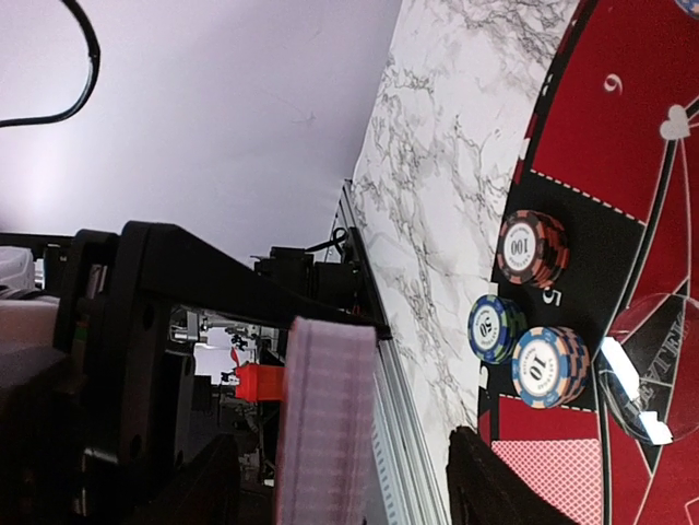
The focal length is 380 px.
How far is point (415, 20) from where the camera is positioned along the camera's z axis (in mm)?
385

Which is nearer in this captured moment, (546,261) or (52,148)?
(546,261)

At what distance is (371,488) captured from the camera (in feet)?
1.322

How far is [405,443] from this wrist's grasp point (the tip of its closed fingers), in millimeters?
280

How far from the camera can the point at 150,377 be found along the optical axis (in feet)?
0.325

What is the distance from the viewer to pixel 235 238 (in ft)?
2.370

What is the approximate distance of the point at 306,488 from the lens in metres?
0.063

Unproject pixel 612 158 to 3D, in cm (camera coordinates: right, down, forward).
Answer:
(12.9, -4.8, 14.3)

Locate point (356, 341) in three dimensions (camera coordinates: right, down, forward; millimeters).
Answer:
(3, 16, 71)

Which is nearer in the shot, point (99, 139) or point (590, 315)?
point (590, 315)

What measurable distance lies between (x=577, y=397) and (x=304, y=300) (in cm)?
14.7

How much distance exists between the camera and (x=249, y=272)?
0.106 metres

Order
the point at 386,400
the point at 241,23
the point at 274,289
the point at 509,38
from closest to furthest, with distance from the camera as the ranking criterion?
the point at 274,289 → the point at 509,38 → the point at 386,400 → the point at 241,23

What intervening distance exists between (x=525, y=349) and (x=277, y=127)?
0.521 metres

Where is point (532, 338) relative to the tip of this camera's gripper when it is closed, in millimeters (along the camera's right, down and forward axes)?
(94, -13, 74)

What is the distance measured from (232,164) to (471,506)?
2.043ft

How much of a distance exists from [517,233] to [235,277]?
0.155 meters

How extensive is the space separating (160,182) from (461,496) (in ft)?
2.199

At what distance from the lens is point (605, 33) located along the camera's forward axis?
0.137 meters

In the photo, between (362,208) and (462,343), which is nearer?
(462,343)

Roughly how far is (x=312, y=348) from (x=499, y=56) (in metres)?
0.264

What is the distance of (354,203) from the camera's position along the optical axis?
58.6 centimetres

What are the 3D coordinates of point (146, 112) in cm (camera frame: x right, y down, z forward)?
(-31.2, -23.7, 52.2)

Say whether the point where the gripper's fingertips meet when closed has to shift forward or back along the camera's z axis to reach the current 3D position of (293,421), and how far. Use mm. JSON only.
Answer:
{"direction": "back", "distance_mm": 28}

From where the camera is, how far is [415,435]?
1.050ft

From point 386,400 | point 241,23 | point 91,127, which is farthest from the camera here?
point 91,127

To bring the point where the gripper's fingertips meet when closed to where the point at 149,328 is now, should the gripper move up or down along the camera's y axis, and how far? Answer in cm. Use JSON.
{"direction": "up", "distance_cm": 3.2}
